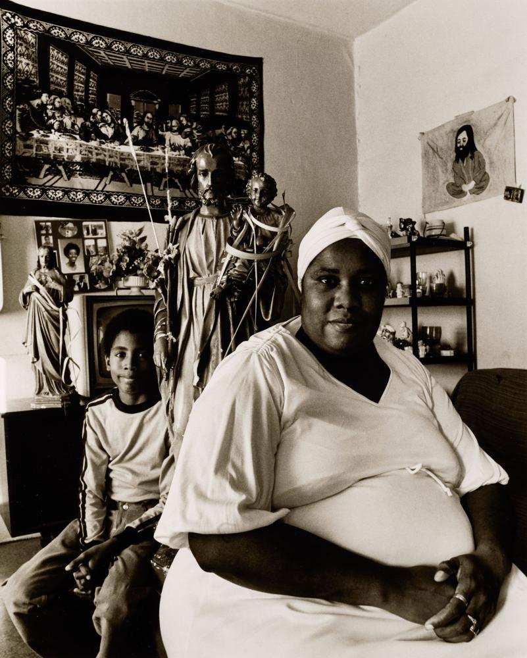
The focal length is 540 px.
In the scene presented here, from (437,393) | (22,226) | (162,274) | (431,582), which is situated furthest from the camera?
(22,226)

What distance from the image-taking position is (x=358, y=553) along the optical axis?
1031 millimetres

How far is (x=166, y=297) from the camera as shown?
248cm

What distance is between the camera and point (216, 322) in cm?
248

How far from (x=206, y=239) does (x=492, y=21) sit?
2232mm

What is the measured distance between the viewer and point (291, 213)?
2490mm

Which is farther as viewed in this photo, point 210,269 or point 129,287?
point 129,287

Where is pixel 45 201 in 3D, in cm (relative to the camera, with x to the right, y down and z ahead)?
(-126, -74, 315)

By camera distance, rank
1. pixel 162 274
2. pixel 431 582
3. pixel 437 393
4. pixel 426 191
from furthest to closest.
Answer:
pixel 426 191 > pixel 162 274 > pixel 437 393 > pixel 431 582

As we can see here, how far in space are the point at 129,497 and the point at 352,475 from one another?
59.5 inches

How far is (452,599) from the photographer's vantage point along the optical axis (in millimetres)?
964

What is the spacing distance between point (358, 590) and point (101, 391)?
242 cm

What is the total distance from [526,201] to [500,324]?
72 cm

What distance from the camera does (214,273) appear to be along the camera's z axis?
2.49 m

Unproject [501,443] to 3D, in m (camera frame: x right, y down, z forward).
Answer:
(0.93, 0.45, 2.14)

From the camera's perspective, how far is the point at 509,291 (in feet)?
10.4

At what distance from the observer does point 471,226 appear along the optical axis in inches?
133

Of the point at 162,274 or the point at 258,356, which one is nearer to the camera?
the point at 258,356

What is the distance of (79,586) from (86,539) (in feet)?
0.98

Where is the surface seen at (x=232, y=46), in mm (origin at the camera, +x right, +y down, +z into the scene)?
(-214, -1954, 3768)

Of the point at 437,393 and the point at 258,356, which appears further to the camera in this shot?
the point at 437,393

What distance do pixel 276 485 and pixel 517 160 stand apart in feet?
9.10

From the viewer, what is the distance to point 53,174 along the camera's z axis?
3.16 m
